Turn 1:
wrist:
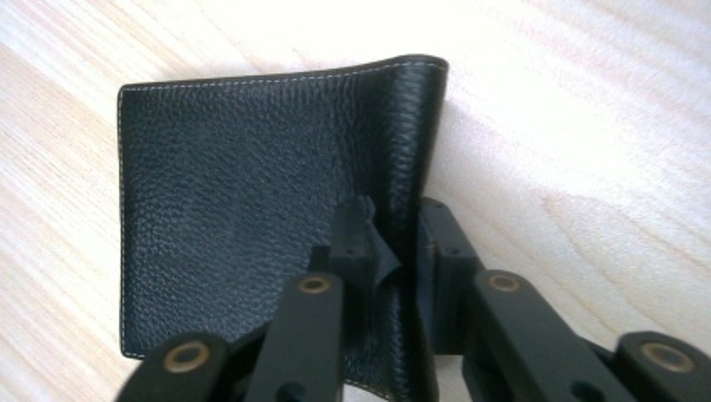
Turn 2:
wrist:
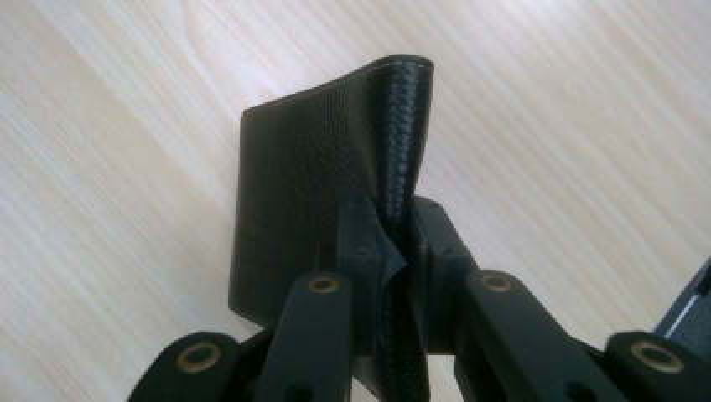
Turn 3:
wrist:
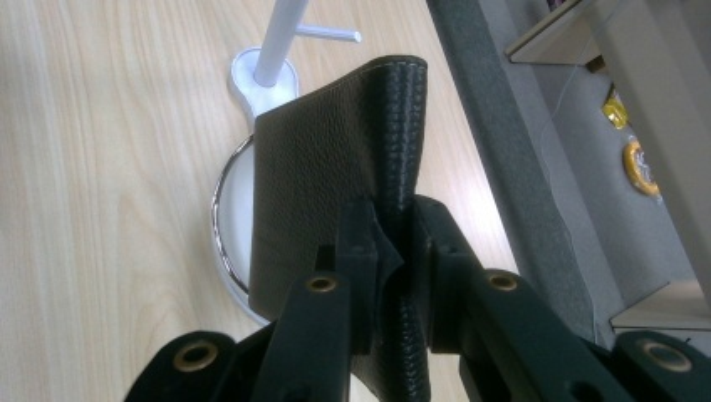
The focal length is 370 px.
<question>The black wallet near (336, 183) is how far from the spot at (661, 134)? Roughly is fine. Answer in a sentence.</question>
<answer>The black wallet near (336, 183) lies at a distance from the spot at (661, 134) of about 1.52m.</answer>
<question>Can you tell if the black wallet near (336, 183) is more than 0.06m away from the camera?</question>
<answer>yes</answer>
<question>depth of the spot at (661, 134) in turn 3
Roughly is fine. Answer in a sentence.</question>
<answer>The estimated depth of the spot at (661, 134) in turn 3 from the camera is 1.21m.</answer>
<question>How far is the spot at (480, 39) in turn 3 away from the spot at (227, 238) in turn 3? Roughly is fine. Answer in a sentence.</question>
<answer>The spot at (480, 39) in turn 3 and the spot at (227, 238) in turn 3 sit about 1.84m from each other.</answer>
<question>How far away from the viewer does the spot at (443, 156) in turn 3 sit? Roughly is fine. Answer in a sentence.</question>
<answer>The estimated depth of the spot at (443, 156) in turn 3 from the camera is 0.40m.</answer>
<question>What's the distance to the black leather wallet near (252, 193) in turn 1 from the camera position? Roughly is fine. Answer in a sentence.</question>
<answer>Seen from the camera, the black leather wallet near (252, 193) in turn 1 lies at a depth of 0.10m.</answer>
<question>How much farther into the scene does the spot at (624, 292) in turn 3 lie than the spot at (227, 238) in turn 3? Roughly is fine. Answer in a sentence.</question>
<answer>The range offset of the spot at (624, 292) in turn 3 beyond the spot at (227, 238) in turn 3 is 1.48m.</answer>
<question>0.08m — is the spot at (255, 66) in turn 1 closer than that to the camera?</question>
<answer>no</answer>
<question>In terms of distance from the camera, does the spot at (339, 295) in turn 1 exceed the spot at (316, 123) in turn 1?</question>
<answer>no</answer>
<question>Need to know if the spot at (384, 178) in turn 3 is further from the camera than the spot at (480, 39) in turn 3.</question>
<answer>no</answer>
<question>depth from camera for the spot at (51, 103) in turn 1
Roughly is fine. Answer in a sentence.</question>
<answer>The spot at (51, 103) in turn 1 is at a depth of 0.15m.</answer>
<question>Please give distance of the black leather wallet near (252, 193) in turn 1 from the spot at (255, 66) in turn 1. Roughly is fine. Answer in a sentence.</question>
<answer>Measured point to point, the black leather wallet near (252, 193) in turn 1 and the spot at (255, 66) in turn 1 are 0.05m apart.</answer>
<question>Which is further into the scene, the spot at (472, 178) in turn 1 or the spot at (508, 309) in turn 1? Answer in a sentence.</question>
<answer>Of the spot at (472, 178) in turn 1 and the spot at (508, 309) in turn 1, the more distant from the viewpoint is the spot at (472, 178) in turn 1.</answer>
